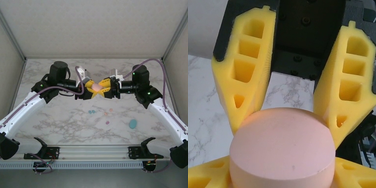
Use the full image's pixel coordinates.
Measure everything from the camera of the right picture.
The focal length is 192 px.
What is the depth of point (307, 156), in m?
0.064
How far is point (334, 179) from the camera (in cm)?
7.3
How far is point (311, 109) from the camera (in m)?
0.611
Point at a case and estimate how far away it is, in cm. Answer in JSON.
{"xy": [280, 167], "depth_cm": 6.0}
